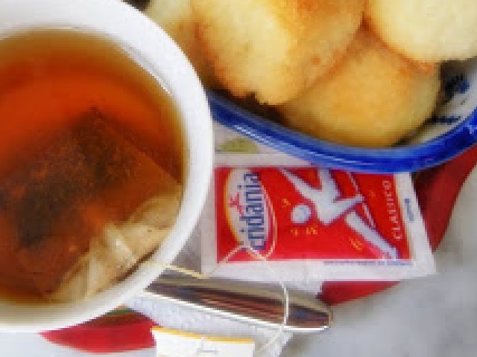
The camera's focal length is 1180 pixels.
camera range to the cup of tea at 30,156: 0.32 m
the sugar packet at 311,223 overall length: 0.06 m
camera range to the sugar packet at 311,223: 0.34 m
